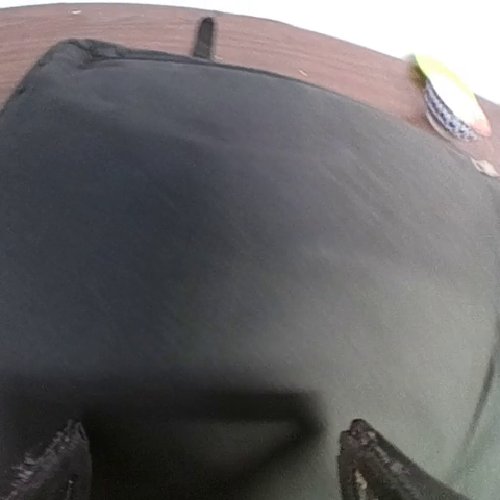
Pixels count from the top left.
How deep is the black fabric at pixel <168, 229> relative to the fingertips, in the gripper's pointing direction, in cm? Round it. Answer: around 6 cm
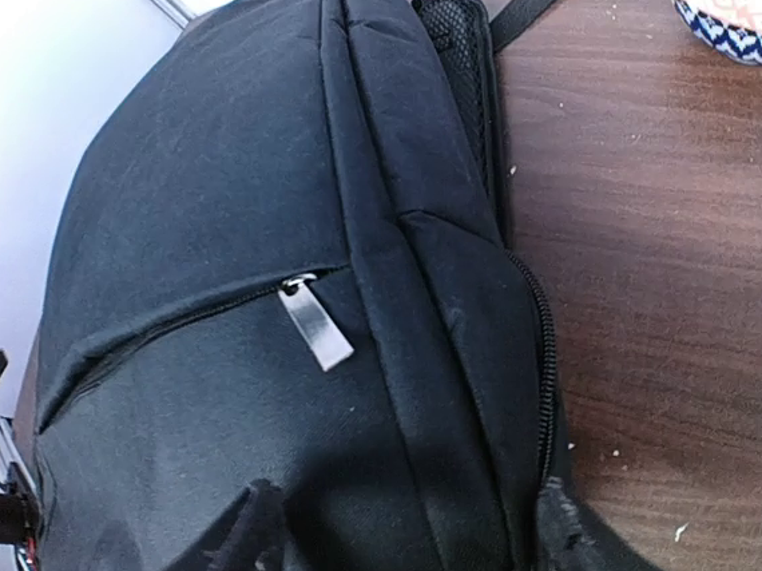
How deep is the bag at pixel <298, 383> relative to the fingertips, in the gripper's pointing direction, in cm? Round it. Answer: around 2 cm
